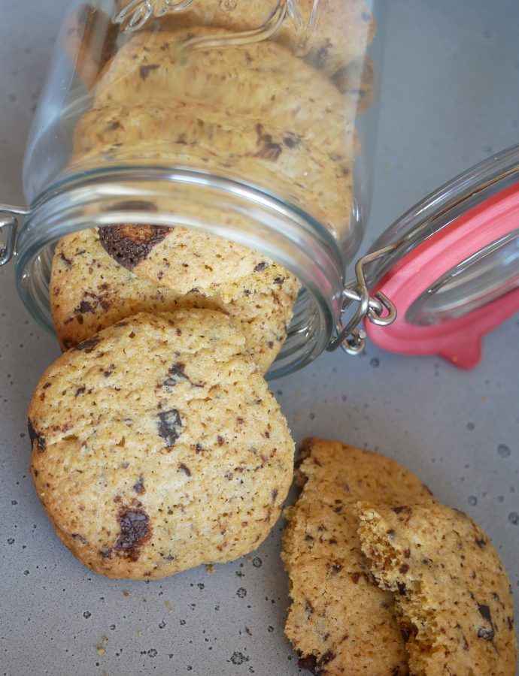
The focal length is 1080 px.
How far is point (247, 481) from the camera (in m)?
0.307
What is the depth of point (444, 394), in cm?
37.9
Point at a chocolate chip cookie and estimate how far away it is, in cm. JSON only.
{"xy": [131, 294], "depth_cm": 31.7}
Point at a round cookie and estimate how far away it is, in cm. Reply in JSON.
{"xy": [216, 157], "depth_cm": 28.0}
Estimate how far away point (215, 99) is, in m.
0.293
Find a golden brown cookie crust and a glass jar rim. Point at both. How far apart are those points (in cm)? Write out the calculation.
Golden brown cookie crust: pixel (159, 447), depth ~ 30.0 cm
Glass jar rim: pixel (162, 209), depth ~ 27.3 cm
Offset across the image ~ 6.3 cm
Depth offset = 30.0 - 27.3 = 2.7 cm
Distance = sqrt(offset across the image**2 + depth offset**2) = sqrt(6.3**2 + 2.7**2) = 6.9 cm
